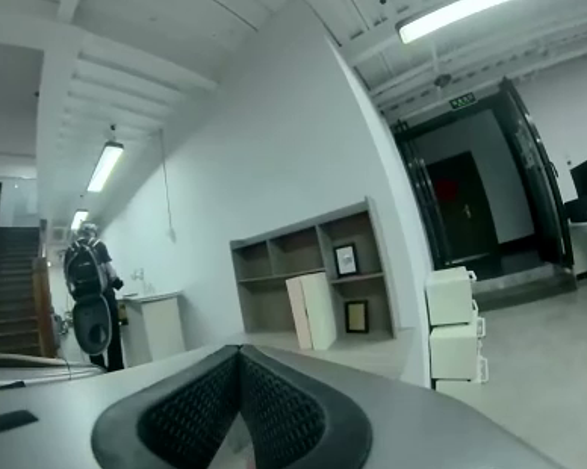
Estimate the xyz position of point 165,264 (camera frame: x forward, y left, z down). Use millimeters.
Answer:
(2094, 1298, 313)

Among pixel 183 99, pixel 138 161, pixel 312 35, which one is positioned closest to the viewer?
pixel 312 35

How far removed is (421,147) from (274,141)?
10.538 ft

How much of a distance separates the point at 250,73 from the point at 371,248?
4.809ft

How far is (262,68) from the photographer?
1.401 m

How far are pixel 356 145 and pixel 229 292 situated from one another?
49.53 inches

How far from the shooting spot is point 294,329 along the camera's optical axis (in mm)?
1307

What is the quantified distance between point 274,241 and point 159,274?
1.635 m

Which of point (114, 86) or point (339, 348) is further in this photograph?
point (114, 86)

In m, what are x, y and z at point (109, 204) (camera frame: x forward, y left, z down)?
(3.245, 3.252, -0.534)

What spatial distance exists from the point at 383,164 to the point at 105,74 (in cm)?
216.8

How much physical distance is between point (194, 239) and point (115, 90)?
1567 millimetres

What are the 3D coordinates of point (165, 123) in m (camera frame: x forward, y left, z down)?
(2.122, 1.378, -1.258)

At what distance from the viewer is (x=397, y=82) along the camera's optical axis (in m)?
2.218

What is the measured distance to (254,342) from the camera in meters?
1.161

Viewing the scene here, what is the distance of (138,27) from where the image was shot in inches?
39.90

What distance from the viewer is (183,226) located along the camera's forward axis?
1907mm

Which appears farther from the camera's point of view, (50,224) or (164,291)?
(50,224)

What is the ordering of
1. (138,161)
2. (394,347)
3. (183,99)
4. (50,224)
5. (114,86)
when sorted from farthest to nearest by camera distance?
(50,224) → (138,161) → (183,99) → (114,86) → (394,347)

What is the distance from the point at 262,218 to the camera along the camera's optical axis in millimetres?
1424

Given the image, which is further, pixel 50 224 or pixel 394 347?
pixel 50 224

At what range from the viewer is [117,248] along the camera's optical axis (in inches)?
118.17

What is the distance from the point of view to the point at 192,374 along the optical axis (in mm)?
77
